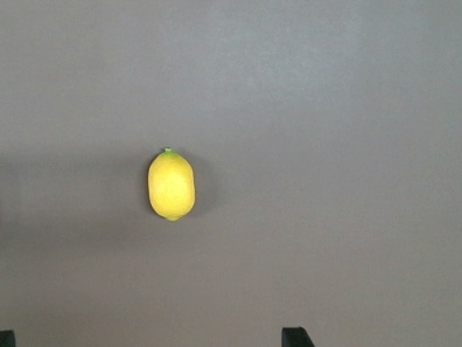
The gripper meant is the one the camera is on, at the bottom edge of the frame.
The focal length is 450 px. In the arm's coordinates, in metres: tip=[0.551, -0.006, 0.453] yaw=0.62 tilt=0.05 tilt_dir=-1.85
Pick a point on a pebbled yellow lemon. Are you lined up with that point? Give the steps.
Pebbled yellow lemon: at (170, 173)
Where the gripper would land: (180, 171)
Gap right in the image ~ -0.011 m
Gap up in the image ~ -0.002 m
Image right, in the arm's axes = (cos(yaw), sin(yaw)) = (cos(0.62), sin(0.62)) = (0.814, 0.581)
Image up, in the arm's axes = (-sin(yaw), cos(yaw)) = (-0.581, 0.814)
Move = gap right * image right + gap up * image up = -0.011 * (0.814, 0.581) + (-0.002) * (-0.581, 0.814) = (-0.008, -0.008) m
New position = tip + move = (0.551, -0.006) + (-0.008, -0.008) = (0.543, -0.014) m
Length of the move = sqrt((-0.008)**2 + (-0.008)**2) = 0.011 m
Lined up (within 0.02 m)? 0.011 < 0.02, so yes
